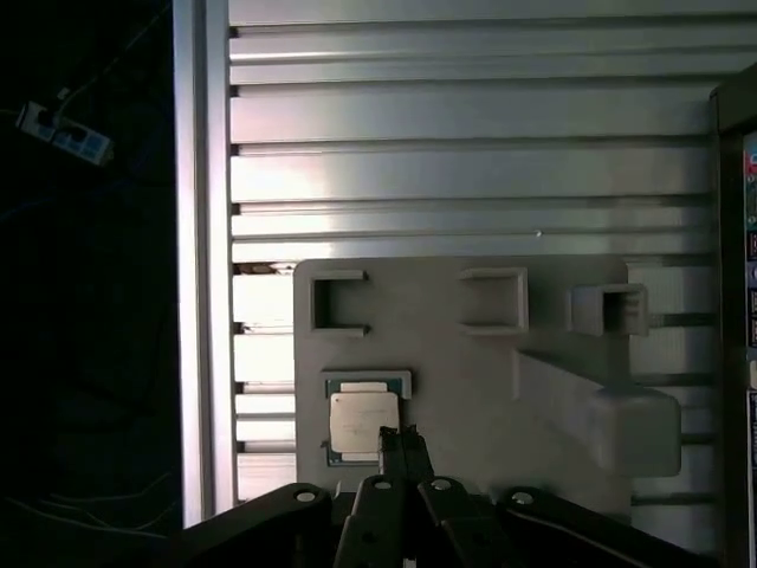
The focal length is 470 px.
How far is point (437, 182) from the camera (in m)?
0.310
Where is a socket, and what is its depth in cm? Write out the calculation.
Position in the image: (72, 136)
Edges: (60, 148), (72, 121)
Size in pixels = sqrt((72 - 60)^2 + (148 - 121)^2) = 30 px
Real size ≈ 7.4 cm
Depth = focal length * real size / size in pixels = 470 * 7.4 / 30 = 115.9 cm
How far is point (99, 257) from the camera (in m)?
1.149
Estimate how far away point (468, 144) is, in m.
0.310
